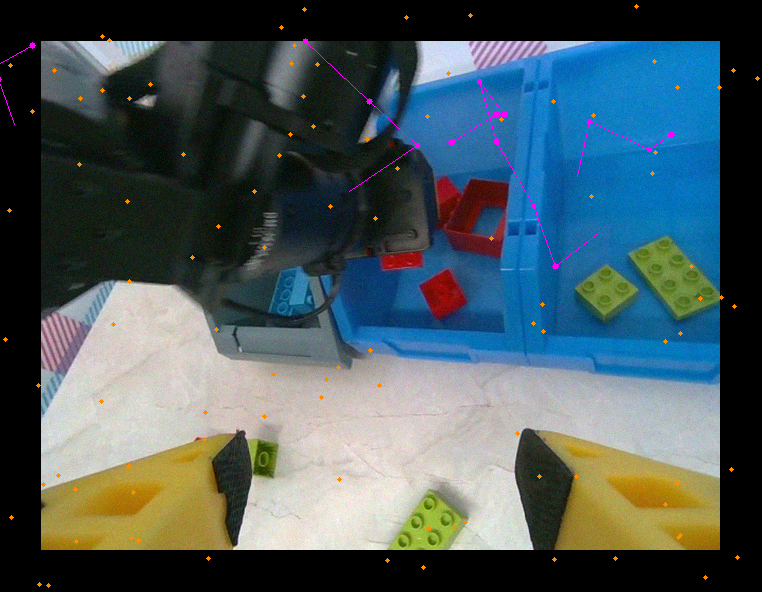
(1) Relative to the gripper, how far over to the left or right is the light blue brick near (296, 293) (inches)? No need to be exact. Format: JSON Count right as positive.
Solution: {"right_in": -3}
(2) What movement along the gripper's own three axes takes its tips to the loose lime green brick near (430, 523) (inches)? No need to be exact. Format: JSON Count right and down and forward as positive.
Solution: {"right_in": 1, "down_in": 8, "forward_in": 5}
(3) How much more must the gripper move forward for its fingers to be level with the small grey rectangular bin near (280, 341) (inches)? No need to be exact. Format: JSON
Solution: {"estimate_in": 10}
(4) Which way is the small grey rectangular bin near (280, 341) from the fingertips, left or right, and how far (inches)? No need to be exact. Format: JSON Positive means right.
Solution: {"right_in": -4}
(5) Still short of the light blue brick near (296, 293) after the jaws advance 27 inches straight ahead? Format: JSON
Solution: {"estimate": false}
